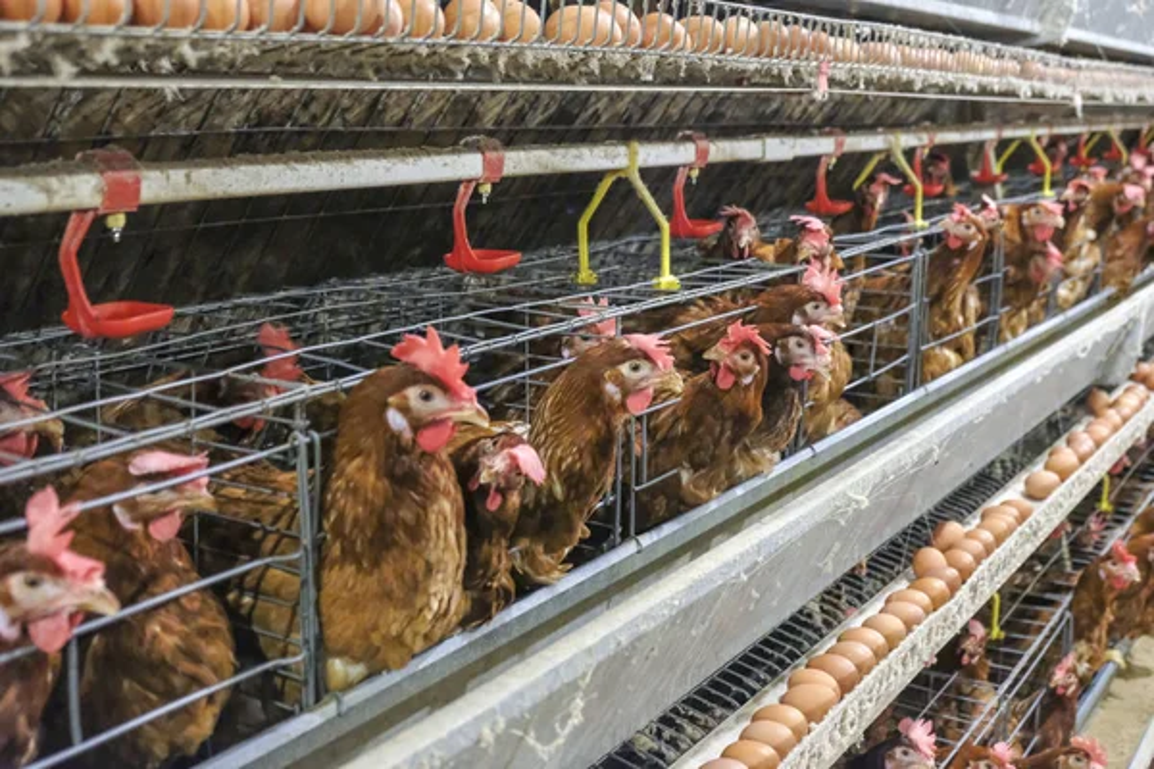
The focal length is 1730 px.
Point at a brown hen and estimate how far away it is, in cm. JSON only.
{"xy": [397, 514], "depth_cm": 135.3}
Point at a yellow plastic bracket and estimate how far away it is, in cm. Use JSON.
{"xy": [649, 204], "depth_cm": 190.9}
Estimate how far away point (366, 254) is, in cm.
210.7
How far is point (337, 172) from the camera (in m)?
1.469
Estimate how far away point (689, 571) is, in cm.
173.8
